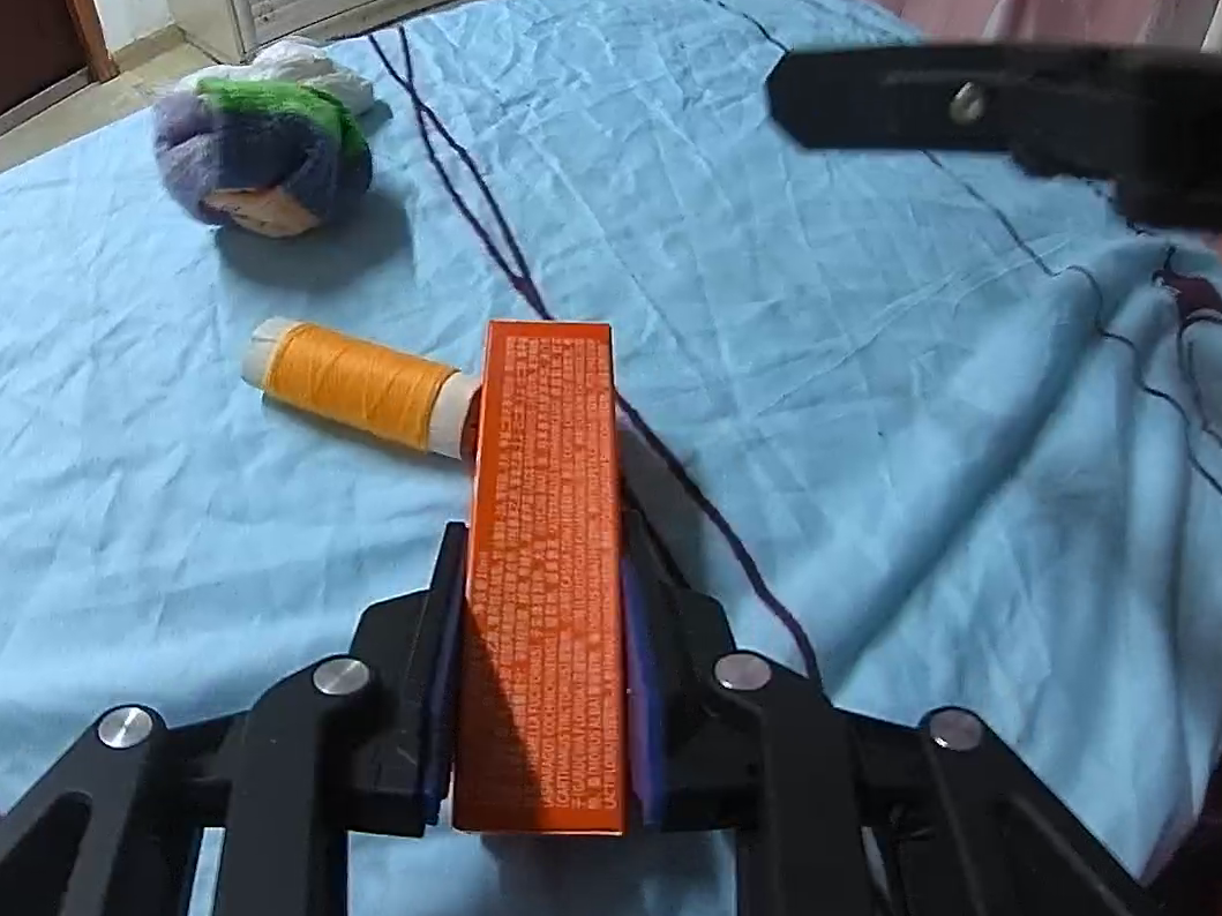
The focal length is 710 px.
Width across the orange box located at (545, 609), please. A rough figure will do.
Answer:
Looks like 22 millimeters.
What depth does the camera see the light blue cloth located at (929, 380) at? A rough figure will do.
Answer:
It's 160 millimeters away.
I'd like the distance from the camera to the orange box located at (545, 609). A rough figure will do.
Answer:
Depth: 99 millimeters.
